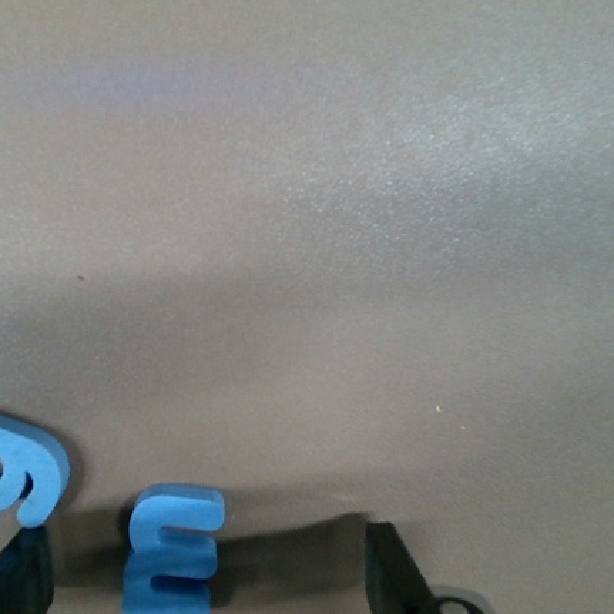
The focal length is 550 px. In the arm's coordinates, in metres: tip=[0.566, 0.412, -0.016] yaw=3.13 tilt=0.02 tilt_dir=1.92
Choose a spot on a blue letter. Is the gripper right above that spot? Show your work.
Blue letter: pixel (171, 550)
Going straight down, the gripper lands at: (209, 533)
Gap right in the image ≈ -0.008 m
Gap up in the image ≈ 0.005 m (measured in the arm's xy plane; from this camera angle, the point appears below the landing spot)
Image right, in the arm's axes = (cos(yaw), sin(yaw)) = (cos(3.13), sin(3.13)) = (-1.000, 0.012)
Image up, in the arm's axes = (-sin(yaw), cos(yaw)) = (-0.012, -1.000)
Move = gap right * image right + gap up * image up = -0.008 * (-1.000, 0.012) + 0.005 * (-0.012, -1.000) = (0.008, -0.005) m
Goal = tip + move = (0.566, 0.412) + (0.008, -0.005) = (0.574, 0.407) m
Distance to move = sqrt(0.008^2 + (-0.005)^2) = 0.009 m
Lined up (within 0.02 m)? 0.009 < 0.02, so yes
